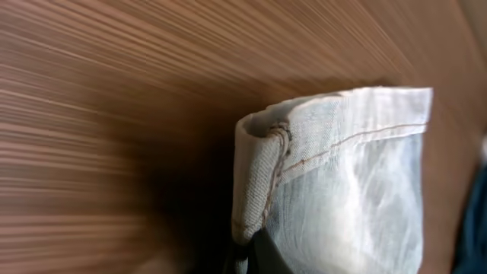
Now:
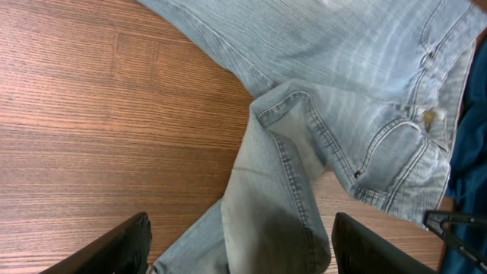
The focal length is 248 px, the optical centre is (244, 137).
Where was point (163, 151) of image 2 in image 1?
out of view
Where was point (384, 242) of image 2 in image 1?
on the gripper
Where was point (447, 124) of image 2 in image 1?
out of view
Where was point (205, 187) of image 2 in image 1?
out of view
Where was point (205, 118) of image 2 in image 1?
out of view
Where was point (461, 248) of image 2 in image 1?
moved
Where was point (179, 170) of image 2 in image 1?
out of view
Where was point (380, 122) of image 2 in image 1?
out of view
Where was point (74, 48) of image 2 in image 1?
out of view
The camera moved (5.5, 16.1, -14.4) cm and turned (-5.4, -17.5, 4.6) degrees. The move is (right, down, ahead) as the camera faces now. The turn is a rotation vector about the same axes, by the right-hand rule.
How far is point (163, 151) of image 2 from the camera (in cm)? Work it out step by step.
Match in image 1: out of view, so can't triangulate
Depth by eye ≈ 25.9 cm
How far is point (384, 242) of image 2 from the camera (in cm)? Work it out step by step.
Match in image 1: it moves with the camera, so can't triangulate
Depth by eye ≈ 7.0 cm
